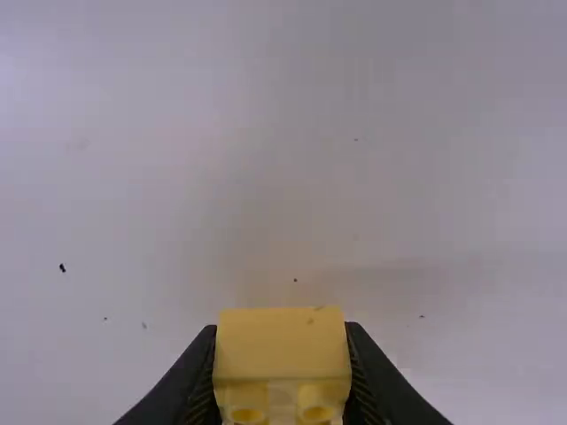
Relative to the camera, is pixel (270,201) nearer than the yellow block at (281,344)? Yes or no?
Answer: No.
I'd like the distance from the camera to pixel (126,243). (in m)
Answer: 0.110 m.
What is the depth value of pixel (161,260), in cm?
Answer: 11.2 cm.
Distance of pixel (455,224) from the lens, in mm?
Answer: 103 mm.
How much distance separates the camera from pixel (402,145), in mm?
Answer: 95 mm.
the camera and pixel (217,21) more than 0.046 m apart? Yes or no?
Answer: Yes.
